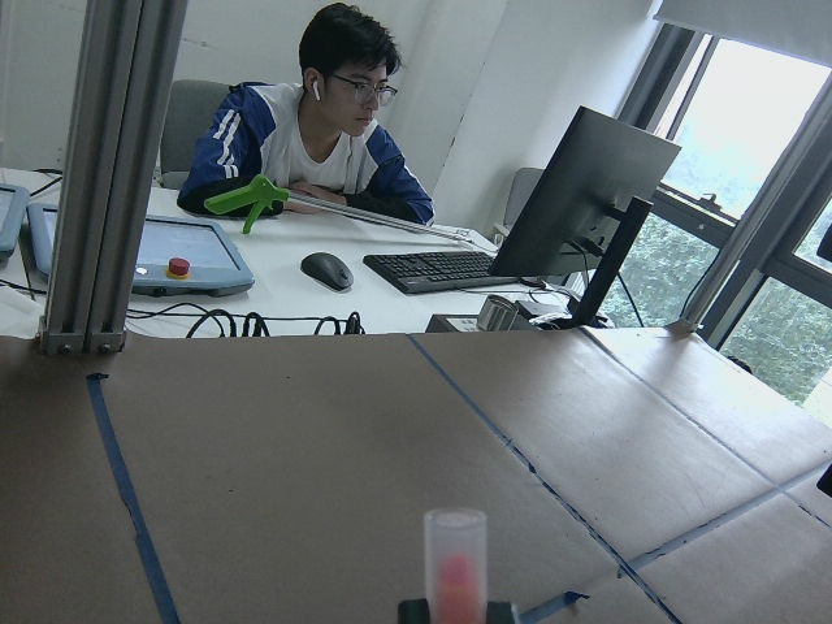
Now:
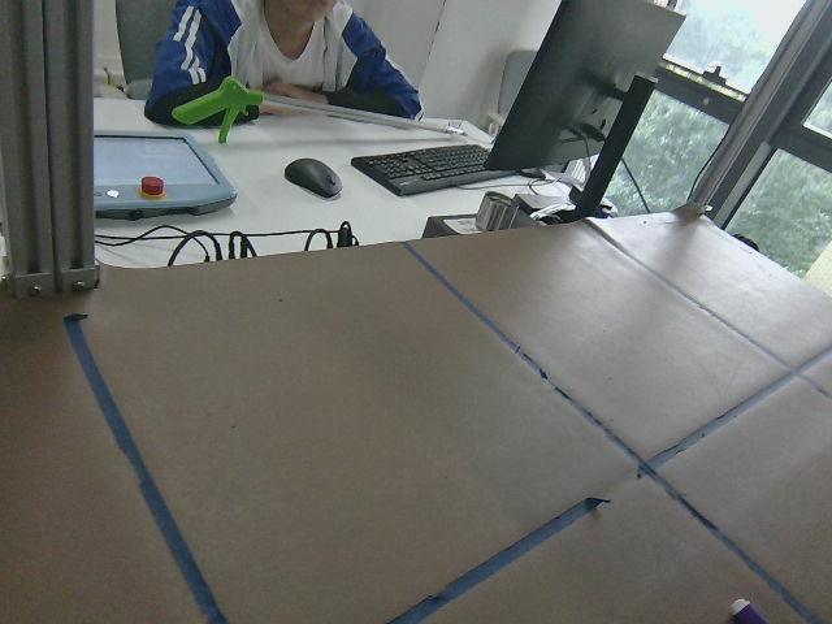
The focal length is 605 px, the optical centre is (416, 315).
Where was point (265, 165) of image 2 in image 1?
[284, 256]
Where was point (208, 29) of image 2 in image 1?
[245, 130]
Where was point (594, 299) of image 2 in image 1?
[585, 402]
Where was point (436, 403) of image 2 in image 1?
[425, 487]
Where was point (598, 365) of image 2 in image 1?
[585, 465]
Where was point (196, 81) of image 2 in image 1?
[229, 175]
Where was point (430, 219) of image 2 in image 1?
[434, 316]
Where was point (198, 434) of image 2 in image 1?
[197, 495]
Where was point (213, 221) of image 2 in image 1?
[230, 303]
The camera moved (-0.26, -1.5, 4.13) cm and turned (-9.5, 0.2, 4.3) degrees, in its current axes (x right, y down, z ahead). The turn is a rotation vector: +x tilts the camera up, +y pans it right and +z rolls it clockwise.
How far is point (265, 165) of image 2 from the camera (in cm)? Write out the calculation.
Same point in image 1: (284, 256)
Lens distortion: small
Without the rotation = (284, 256) rotated by (9.5, -0.2, -4.3) degrees = (270, 163)
Parallax in x = 270 - 265 = 5 px, too small to triangulate
Estimated depth ~ 108.9 cm
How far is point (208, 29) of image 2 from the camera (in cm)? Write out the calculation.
Same point in image 1: (245, 130)
Lens distortion: small
Without the rotation = (245, 130) rotated by (9.5, -0.2, -4.3) degrees = (213, 28)
Parallax in x = 213 - 208 = 5 px, too small to triangulate
Estimated depth ~ 119.9 cm
